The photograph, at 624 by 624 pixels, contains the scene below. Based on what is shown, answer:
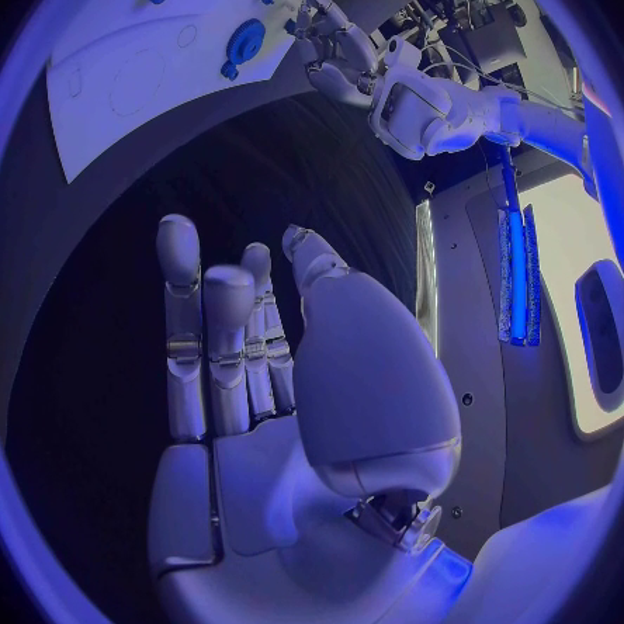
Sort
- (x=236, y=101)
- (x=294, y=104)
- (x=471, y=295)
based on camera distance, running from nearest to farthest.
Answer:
(x=236, y=101)
(x=294, y=104)
(x=471, y=295)

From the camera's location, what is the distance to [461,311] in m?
1.400

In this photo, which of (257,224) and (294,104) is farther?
(294,104)

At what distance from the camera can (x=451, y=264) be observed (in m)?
1.741

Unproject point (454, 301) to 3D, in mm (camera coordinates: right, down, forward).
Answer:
(1365, -71, 1507)

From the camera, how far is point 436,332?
4.859ft

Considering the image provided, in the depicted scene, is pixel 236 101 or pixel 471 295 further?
pixel 471 295

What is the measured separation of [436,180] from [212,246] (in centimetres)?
369.1

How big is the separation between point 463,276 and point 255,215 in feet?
6.456

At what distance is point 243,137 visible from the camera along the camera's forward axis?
2.208 feet

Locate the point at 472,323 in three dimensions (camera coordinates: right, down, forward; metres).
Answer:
(1.358, 0.091, 1.257)

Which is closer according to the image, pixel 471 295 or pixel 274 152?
pixel 274 152

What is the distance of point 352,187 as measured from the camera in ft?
4.071

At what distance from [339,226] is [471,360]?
1283 millimetres

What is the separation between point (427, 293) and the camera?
177.6cm

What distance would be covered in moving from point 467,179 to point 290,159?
121.35 inches

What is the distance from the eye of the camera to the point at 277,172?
78.2cm

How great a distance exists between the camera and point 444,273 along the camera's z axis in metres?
1.770

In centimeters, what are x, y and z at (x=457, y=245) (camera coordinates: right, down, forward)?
(172.8, -62.1, 179.7)

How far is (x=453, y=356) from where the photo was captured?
127.6cm

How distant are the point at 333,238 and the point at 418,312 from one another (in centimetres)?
125.3

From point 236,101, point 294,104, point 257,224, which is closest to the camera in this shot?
point 236,101

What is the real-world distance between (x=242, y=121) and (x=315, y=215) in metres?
0.528
